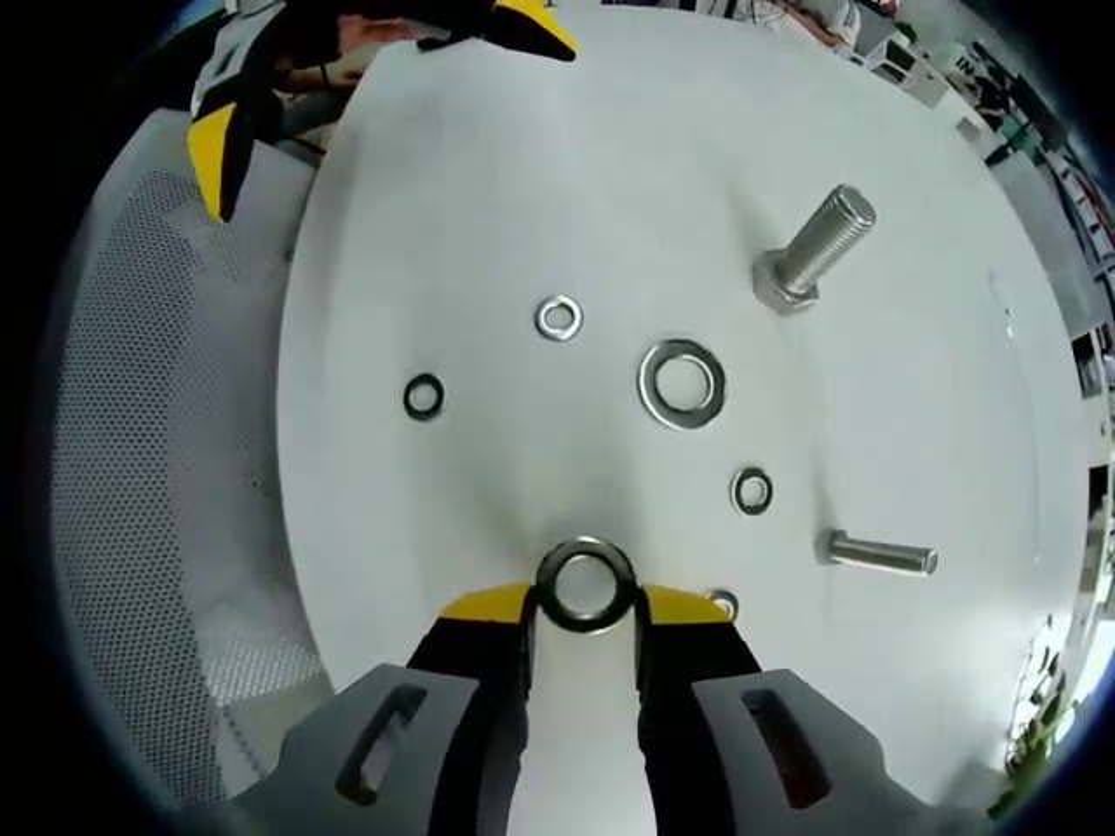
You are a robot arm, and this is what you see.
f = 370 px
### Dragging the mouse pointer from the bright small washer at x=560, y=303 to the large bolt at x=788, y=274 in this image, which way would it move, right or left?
right

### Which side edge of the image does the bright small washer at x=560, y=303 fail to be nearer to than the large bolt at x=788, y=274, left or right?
right

